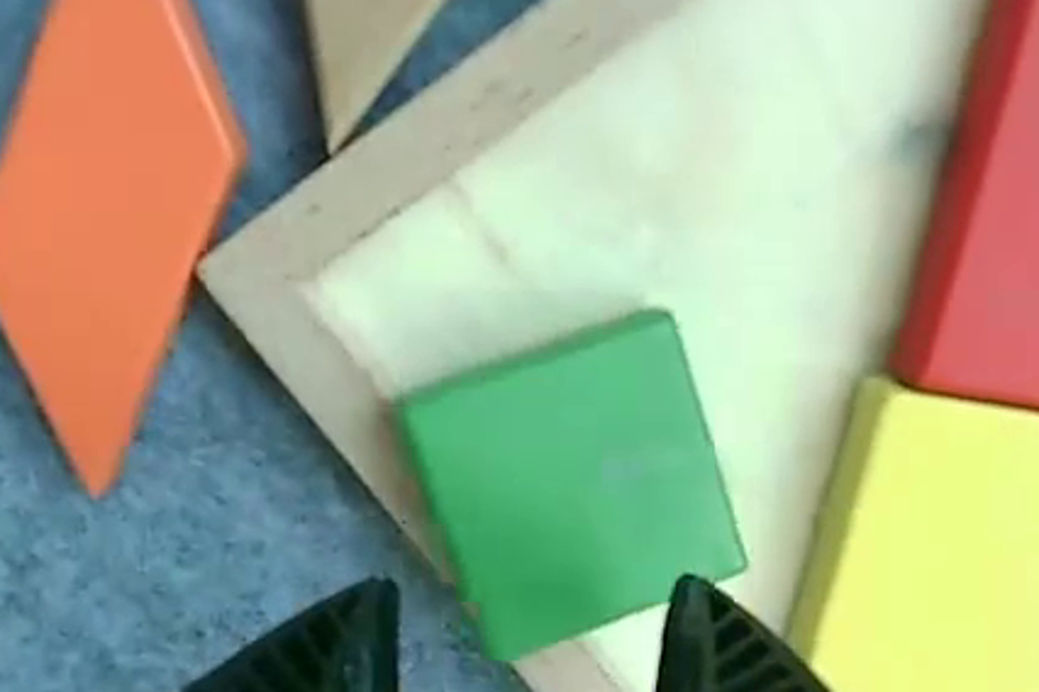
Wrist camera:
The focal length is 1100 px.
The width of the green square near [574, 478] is 0.03 m.
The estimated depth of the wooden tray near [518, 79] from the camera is 0.12 m.
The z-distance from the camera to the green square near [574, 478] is 0.13 m.
